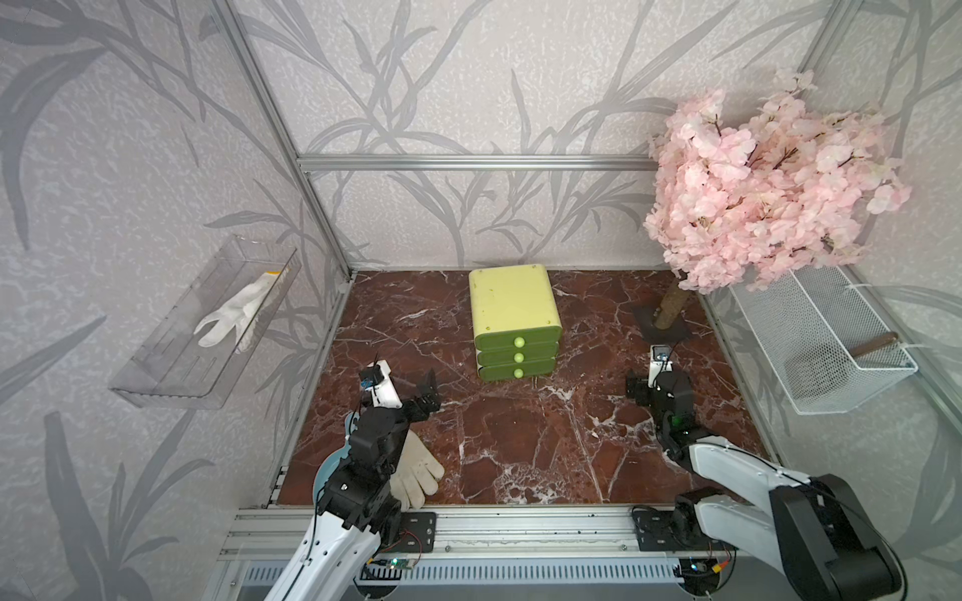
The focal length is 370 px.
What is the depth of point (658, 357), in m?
0.779
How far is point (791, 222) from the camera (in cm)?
61.1
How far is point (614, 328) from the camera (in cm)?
108.6
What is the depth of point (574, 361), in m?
1.017
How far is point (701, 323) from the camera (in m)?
1.095
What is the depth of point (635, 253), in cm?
123.8
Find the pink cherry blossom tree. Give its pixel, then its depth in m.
(743, 197), 0.680 m
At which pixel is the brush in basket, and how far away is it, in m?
(816, 375), 0.870 m
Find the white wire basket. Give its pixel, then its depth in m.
(822, 337), 0.641 m
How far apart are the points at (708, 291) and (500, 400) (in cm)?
56.8
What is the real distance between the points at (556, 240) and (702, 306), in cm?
50.4
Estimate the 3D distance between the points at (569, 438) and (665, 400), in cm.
27.8
